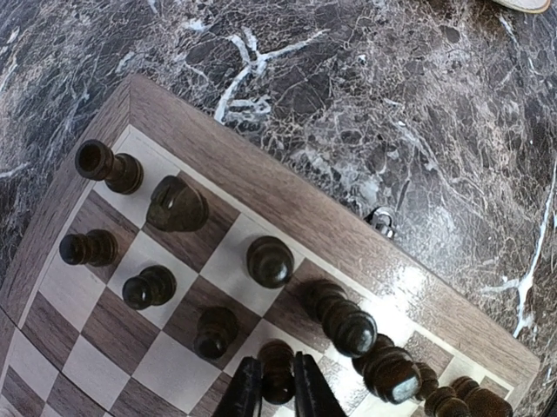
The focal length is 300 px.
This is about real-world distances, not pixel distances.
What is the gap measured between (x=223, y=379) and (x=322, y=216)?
0.262 ft

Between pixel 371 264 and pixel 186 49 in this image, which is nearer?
pixel 371 264

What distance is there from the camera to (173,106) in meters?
0.120

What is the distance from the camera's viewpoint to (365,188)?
0.145 m

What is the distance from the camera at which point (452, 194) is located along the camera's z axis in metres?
0.146

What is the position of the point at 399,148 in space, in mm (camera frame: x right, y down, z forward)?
(68, -32, 147)

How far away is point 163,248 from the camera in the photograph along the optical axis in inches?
4.52

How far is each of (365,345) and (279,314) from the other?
5.1 centimetres

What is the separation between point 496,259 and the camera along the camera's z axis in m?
0.144

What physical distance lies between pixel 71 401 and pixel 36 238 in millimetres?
85

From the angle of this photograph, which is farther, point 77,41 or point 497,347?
point 77,41

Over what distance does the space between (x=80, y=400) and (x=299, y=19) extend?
0.241m

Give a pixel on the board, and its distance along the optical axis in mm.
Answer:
[287,198], 118 mm

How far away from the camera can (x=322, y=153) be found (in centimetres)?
14.6

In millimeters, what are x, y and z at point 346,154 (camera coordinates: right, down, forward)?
(38, -28, 146)

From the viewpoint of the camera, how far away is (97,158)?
0.088 meters

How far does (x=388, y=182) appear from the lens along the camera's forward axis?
0.145 meters
